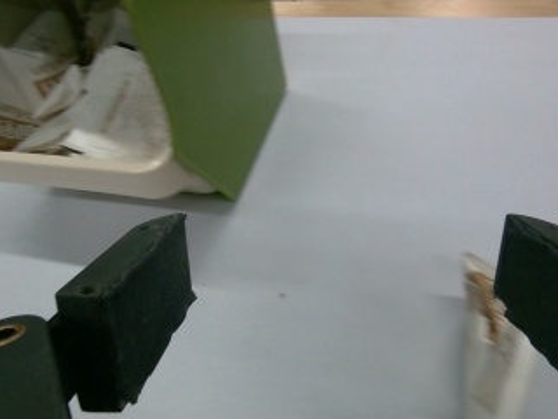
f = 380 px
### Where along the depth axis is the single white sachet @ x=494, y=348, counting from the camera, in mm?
151 mm

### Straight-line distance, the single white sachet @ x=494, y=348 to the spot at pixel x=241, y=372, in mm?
108 mm

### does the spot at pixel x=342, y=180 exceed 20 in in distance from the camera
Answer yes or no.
no

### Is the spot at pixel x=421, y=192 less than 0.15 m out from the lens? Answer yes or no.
no

